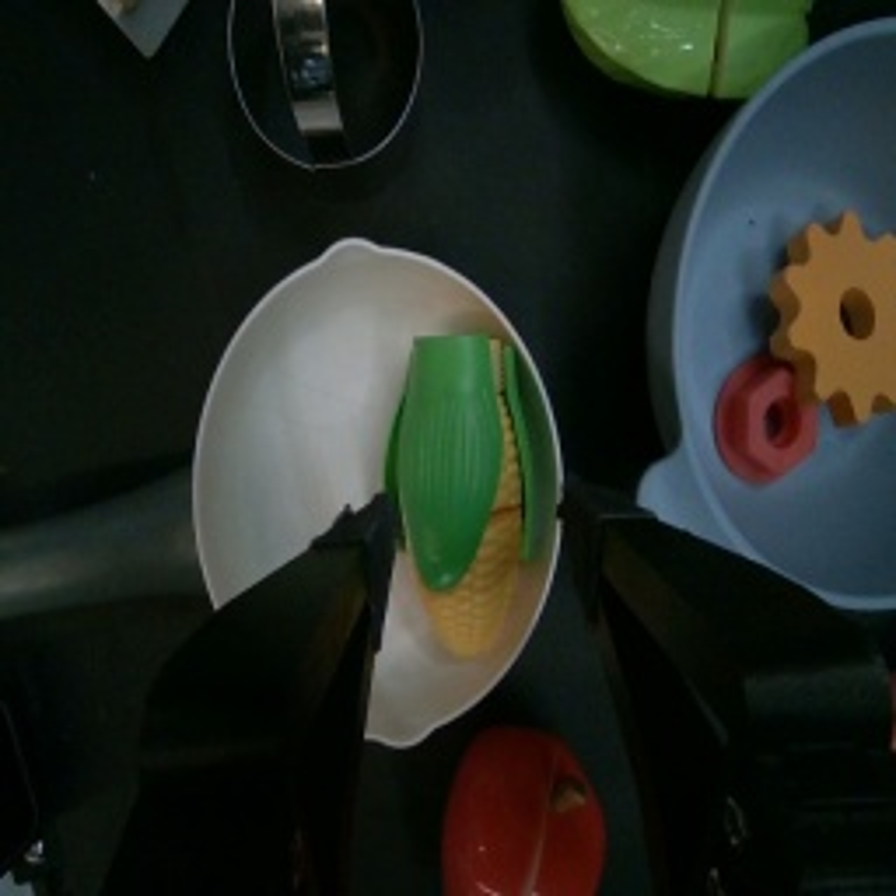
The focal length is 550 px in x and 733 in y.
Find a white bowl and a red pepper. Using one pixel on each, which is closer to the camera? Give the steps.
White bowl: pixel (302, 400), depth ≈ 19.4 cm
Red pepper: pixel (523, 817), depth ≈ 17.1 cm
Comparison: 17.1 < 19.4
Closer: red pepper
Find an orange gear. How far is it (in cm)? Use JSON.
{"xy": [834, 299], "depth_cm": 18.4}
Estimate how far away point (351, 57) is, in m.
0.194
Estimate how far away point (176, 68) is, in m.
0.193
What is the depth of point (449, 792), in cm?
18.6
